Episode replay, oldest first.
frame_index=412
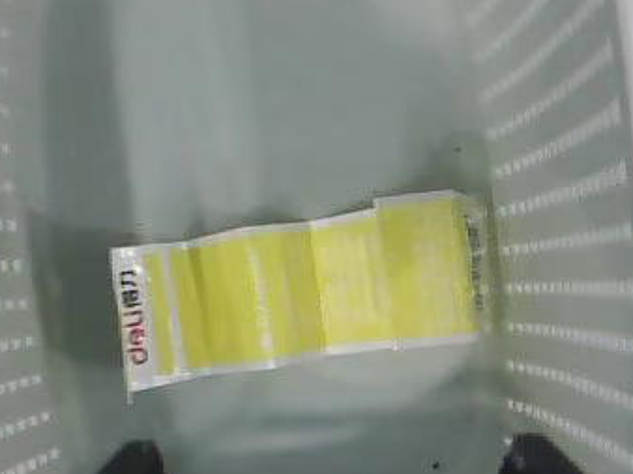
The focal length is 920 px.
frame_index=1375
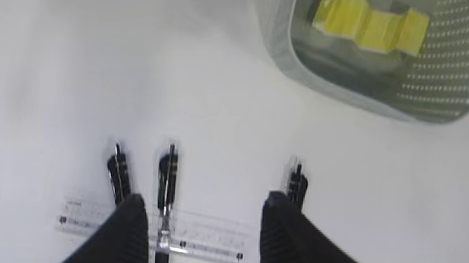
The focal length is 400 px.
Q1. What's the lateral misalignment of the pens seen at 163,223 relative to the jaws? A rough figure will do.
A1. left 3 centimeters

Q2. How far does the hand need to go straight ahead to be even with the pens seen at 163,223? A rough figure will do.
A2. about 18 centimeters

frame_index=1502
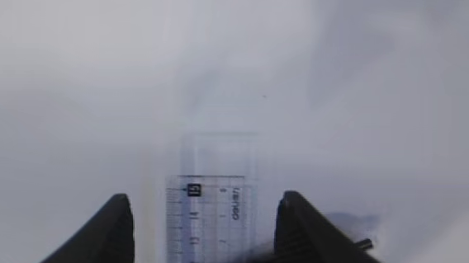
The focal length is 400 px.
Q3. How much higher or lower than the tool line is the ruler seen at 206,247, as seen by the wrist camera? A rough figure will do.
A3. down 4 centimeters

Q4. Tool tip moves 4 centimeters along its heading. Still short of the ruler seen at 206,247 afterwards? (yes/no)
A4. no

